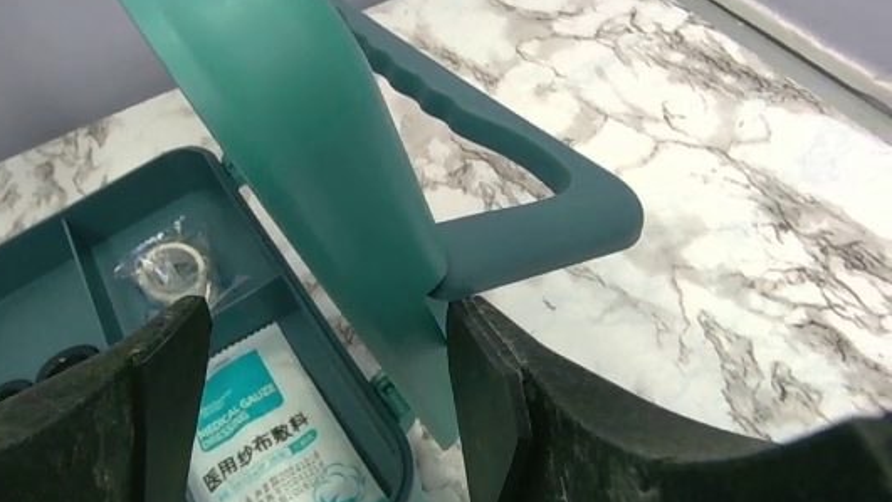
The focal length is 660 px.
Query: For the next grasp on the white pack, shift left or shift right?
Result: left
